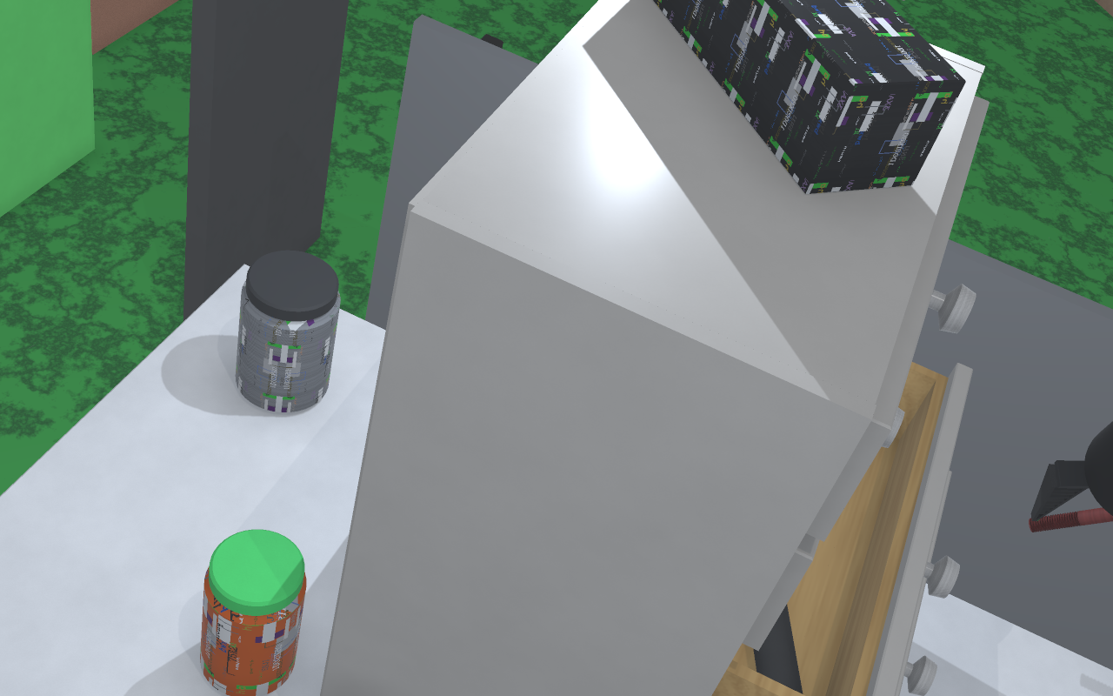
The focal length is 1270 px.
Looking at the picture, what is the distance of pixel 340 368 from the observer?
1.164 metres

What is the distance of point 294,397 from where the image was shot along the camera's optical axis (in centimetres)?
109.3

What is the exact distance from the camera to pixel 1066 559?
150.4 cm

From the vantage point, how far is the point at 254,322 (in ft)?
3.414

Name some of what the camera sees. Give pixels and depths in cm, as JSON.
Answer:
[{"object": "bolt", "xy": [1070, 519], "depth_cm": 99.5}]

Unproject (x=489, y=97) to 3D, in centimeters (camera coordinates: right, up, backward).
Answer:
(-7.5, 28.3, -143.3)

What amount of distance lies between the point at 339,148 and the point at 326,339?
184.5 cm

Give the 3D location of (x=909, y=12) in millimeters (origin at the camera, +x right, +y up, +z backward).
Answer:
(1110, 1055, -3990)

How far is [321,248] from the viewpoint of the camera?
2.584 metres

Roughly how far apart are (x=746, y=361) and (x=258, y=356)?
24.27 inches

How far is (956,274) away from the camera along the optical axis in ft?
4.389

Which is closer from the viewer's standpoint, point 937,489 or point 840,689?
point 840,689

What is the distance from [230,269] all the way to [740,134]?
1.724m

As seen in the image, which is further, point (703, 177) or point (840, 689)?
point (840, 689)

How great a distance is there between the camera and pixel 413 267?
0.583 m

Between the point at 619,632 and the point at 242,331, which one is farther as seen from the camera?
the point at 242,331

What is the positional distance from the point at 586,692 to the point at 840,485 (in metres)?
0.227

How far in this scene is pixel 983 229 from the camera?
125.54 inches
